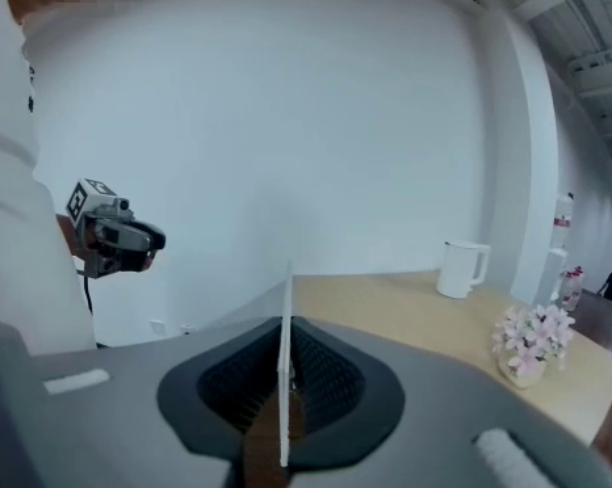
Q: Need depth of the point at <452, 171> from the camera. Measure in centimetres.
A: roughly 93.1 centimetres
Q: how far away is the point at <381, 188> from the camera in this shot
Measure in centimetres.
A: roughly 90.9 centimetres
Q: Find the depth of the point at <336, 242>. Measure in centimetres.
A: roughly 95.5 centimetres
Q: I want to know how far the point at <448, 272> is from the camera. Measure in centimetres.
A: roughly 77.9 centimetres
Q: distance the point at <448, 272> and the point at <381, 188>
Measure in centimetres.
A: roughly 48.5 centimetres
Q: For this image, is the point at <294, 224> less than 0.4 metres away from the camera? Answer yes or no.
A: no
